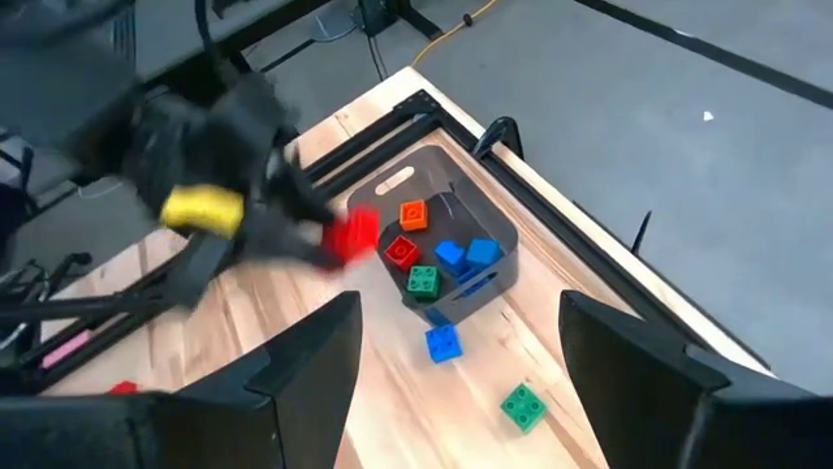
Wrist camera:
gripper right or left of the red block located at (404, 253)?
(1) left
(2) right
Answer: 2
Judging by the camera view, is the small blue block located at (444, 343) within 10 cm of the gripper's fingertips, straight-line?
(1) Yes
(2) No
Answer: 2
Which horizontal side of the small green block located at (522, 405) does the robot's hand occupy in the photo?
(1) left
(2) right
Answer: 1
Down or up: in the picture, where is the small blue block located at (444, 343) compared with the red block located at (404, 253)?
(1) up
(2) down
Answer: 2
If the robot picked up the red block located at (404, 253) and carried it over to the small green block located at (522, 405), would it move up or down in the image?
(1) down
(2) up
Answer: 1
